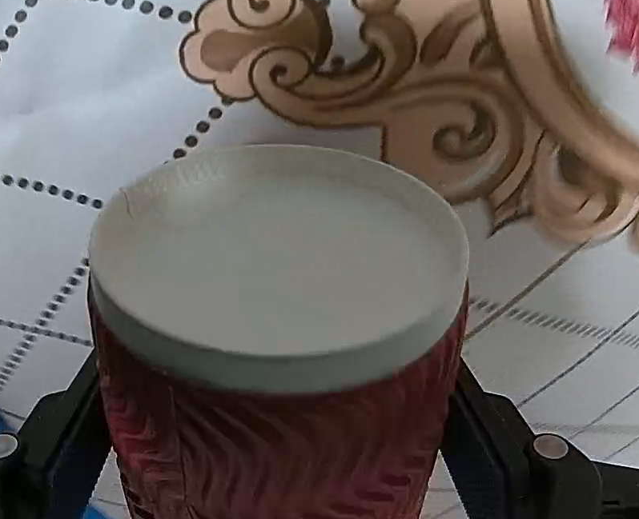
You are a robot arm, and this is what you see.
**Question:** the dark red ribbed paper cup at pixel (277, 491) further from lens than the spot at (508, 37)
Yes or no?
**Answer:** No

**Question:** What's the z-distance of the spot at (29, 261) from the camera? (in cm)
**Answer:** Approx. 18 cm

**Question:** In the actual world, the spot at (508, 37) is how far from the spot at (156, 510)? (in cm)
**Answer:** Approx. 16 cm

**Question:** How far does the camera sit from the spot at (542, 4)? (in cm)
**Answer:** Approx. 14 cm

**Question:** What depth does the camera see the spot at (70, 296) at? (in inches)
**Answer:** Approx. 7 in

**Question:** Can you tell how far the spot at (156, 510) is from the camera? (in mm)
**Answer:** Approx. 87 mm

